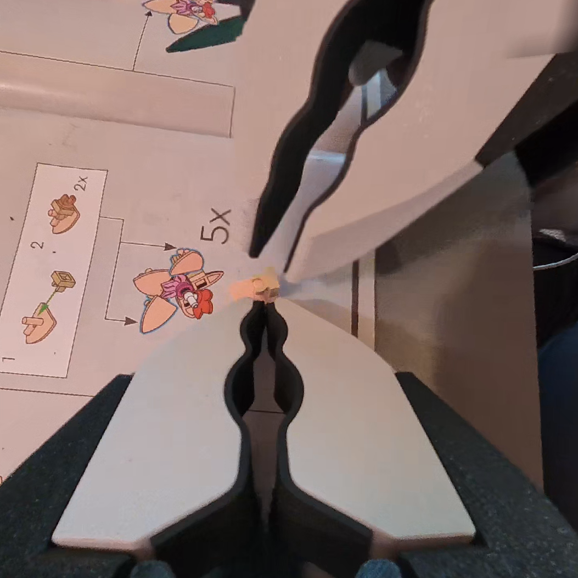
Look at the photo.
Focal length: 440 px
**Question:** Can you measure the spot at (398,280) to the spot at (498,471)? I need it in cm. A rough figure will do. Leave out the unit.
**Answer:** 9

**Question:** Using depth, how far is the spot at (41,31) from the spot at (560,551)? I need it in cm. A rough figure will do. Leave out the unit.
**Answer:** 22

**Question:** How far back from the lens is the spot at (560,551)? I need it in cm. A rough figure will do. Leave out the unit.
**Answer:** 6

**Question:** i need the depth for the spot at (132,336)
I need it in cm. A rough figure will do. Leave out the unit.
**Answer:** 14

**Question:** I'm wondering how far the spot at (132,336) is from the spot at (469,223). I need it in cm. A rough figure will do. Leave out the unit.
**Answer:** 13

